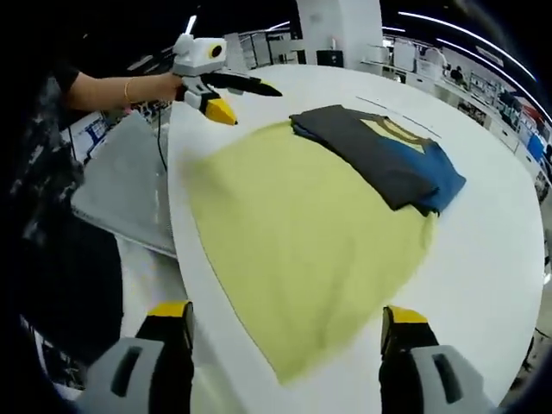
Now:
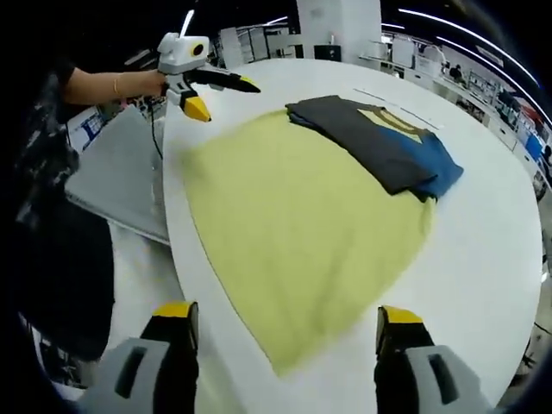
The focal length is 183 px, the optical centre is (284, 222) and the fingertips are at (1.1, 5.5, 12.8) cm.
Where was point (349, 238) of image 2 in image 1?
[351, 253]
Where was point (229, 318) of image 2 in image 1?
[233, 328]
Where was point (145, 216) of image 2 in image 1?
[151, 229]
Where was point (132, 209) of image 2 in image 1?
[137, 221]
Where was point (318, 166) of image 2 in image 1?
[321, 181]
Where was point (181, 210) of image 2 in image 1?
[187, 222]
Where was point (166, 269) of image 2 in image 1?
[173, 282]
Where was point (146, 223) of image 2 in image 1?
[152, 237]
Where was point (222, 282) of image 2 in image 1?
[227, 293]
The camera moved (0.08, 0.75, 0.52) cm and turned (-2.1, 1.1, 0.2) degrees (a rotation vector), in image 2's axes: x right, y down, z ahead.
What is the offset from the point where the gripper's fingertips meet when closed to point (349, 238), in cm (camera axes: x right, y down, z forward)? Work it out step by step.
Same point in image 1: (351, 253)
Lens distortion: small
With the camera's turn undone = (351, 253) rotated by (2.1, -1.1, -0.2) degrees = (347, 246)
Parallax in y = 246 - 238 = 8 px, too small to triangulate
Estimated depth ≈ 16.4 cm
Right of the camera ≈ 6.1 cm
Down from the camera ≈ 1.5 cm
Offset = (right, down, depth) - fingertips = (6.1, 1.5, 16.4) - (1.1, 5.5, 12.8) = (5.0, -4.0, 3.6) cm
If I closed now, would that point be between the fingertips? no
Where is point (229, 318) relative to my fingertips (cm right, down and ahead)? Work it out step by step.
Same point in image 1: (233, 328)
Lens distortion: too large to triangulate
Estimated depth ≈ 13.5 cm
Right of the camera ≈ -4.7 cm
Down from the camera ≈ 8.2 cm
Offset = (right, down, depth) - fingertips = (-4.7, 8.2, 13.5) - (1.1, 5.5, 12.8) = (-5.8, 2.7, 0.7) cm
If I closed now, would that point be between the fingertips? no
